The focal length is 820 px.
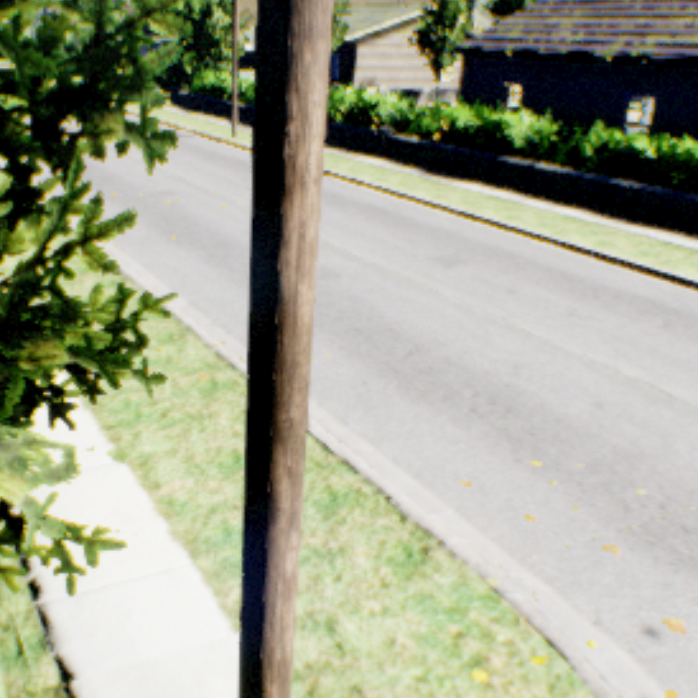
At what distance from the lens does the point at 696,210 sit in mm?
18760

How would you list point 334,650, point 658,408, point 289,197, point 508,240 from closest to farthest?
point 289,197, point 334,650, point 658,408, point 508,240

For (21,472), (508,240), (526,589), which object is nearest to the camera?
(21,472)

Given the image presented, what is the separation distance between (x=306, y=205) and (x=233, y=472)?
17.0 feet

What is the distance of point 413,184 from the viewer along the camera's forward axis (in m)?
23.1

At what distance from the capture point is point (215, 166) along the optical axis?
25.1m

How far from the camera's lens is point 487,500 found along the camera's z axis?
296 inches

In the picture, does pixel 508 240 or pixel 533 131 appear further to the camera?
pixel 533 131

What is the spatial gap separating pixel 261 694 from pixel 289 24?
242cm

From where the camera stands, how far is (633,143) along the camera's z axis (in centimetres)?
2041

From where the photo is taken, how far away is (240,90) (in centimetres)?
3838

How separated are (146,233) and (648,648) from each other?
13.2 meters

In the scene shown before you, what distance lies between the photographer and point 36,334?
3.28 m

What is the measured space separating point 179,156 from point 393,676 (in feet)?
78.7

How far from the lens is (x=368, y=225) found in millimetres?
18280

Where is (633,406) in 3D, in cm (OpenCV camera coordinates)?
(318, 69, 980)

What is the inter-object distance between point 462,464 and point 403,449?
60cm

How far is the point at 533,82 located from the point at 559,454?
20415 millimetres

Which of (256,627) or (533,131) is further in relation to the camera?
(533,131)

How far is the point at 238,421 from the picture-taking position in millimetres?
8369

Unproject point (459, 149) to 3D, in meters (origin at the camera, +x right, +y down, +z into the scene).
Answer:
(3.08, -5.81, 25.05)

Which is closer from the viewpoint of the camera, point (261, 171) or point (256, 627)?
point (261, 171)

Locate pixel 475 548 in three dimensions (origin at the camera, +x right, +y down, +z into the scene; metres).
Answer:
(0.99, 1.66, 6.77)
